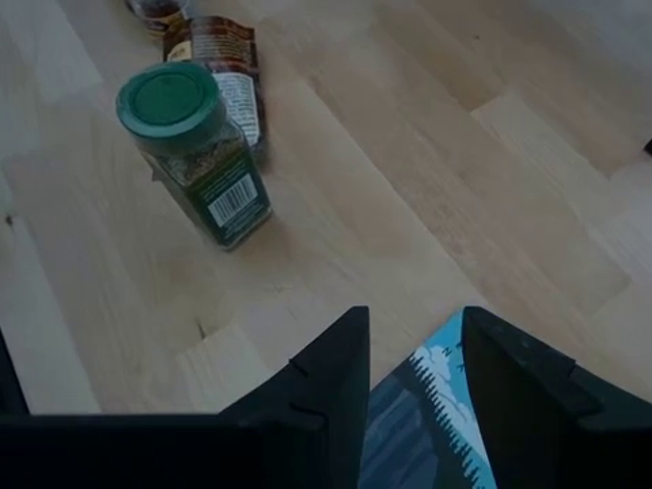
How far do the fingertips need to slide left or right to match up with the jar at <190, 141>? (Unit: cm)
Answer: That's 9.2 cm to the left.
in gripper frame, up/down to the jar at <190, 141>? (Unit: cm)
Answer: Nudge it 3.1 cm up.
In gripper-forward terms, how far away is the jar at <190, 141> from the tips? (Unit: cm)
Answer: 10.4 cm more.
